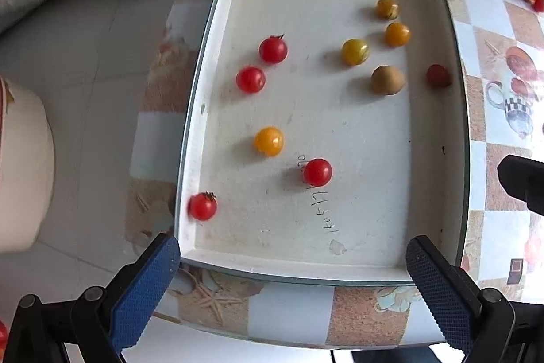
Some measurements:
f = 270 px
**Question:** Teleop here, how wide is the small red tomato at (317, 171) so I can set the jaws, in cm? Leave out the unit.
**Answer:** 2.0

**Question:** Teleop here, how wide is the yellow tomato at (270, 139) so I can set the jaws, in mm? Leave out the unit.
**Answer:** 21

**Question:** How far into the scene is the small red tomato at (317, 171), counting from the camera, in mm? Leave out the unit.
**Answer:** 190

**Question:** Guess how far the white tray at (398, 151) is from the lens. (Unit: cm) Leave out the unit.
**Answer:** 20.4

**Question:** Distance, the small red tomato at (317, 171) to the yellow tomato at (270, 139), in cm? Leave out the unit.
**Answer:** 4.0

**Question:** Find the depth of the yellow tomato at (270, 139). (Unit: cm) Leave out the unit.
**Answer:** 19.3

